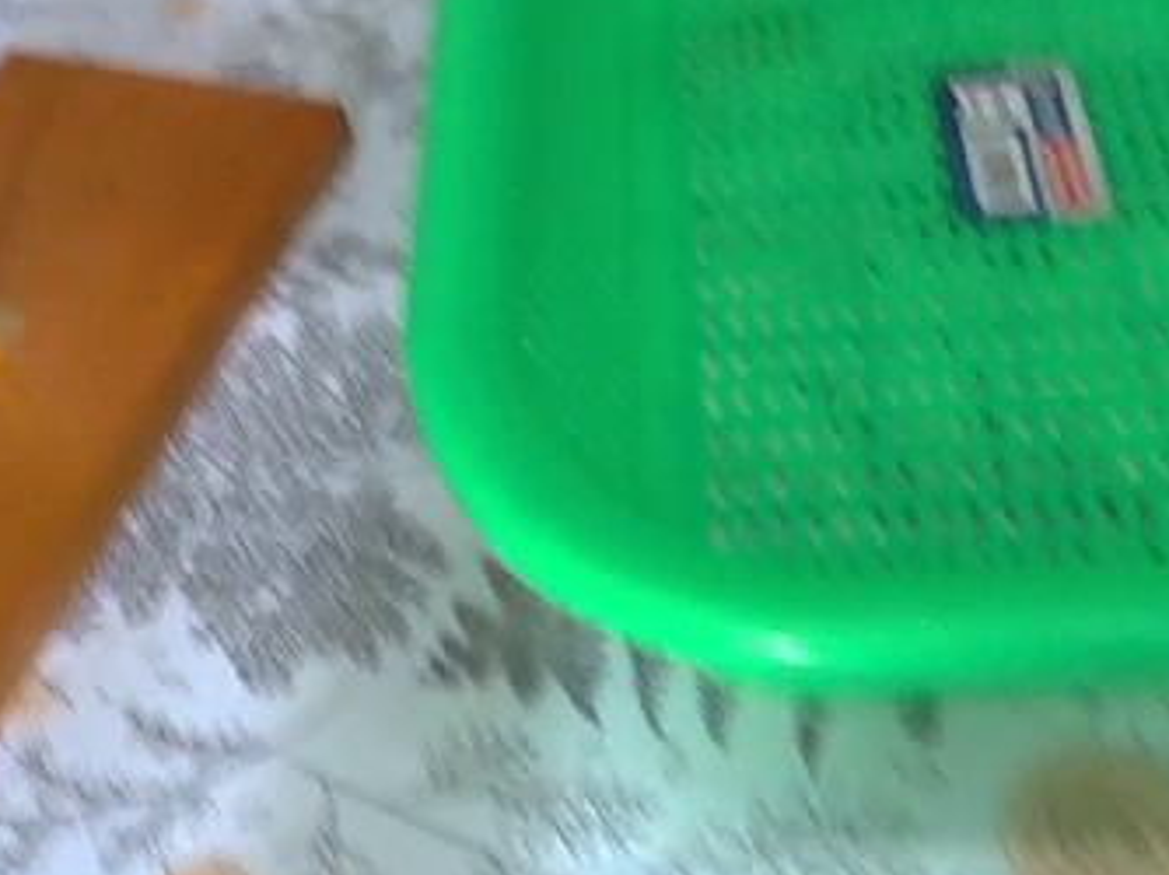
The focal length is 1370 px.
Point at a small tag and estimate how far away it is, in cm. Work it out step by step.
Location: (1020, 138)
Opposite edges: (948, 157), (1091, 140)
Apparent size = √((1091 - 948)² + (157 - 140)²) = 144 px
Real size ≈ 3.5 cm
Distance from the camera = focal length · real size / apparent size = 1370 · 3.5 / 144 = 33.3 cm
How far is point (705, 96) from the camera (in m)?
0.374
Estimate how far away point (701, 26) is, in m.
0.389
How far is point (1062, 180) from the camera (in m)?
0.331
